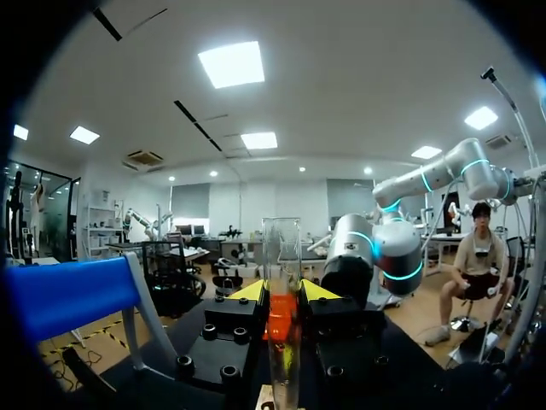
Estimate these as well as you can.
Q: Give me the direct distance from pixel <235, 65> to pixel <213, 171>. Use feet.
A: 11.1 feet
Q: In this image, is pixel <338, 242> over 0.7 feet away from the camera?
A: yes
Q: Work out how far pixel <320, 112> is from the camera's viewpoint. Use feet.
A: 7.4 feet
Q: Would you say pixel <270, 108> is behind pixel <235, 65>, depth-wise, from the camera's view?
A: yes
